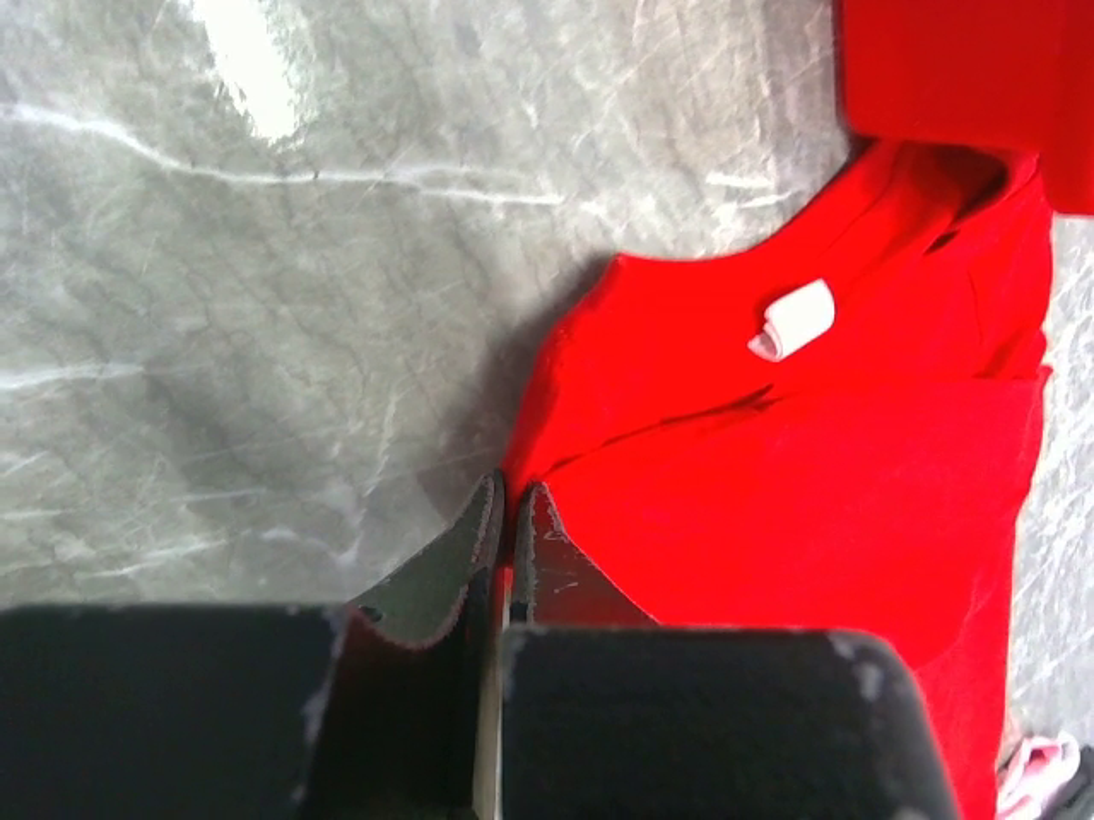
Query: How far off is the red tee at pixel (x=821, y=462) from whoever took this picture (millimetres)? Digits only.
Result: 238
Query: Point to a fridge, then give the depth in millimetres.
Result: Not found
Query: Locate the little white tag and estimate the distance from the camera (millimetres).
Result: (x=794, y=320), 201 mm
